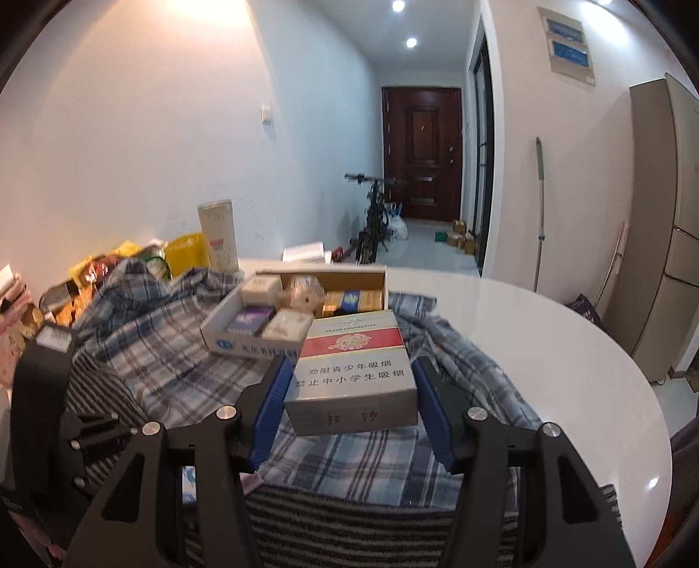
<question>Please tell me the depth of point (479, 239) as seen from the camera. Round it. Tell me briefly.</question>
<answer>The camera is separated from point (479, 239) by 98 in.</answer>
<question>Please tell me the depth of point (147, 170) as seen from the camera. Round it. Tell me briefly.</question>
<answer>The camera is separated from point (147, 170) by 27 in.</answer>
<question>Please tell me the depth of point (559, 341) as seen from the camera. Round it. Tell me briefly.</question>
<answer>The camera is separated from point (559, 341) by 13 in.</answer>
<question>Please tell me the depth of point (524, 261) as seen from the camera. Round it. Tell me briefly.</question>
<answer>The camera is separated from point (524, 261) by 51 in.</answer>
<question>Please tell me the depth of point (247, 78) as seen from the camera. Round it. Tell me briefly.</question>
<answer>The camera is separated from point (247, 78) by 38 in.</answer>
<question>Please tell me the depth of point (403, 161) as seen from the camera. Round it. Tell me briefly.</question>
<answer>The camera is separated from point (403, 161) by 147 in.</answer>
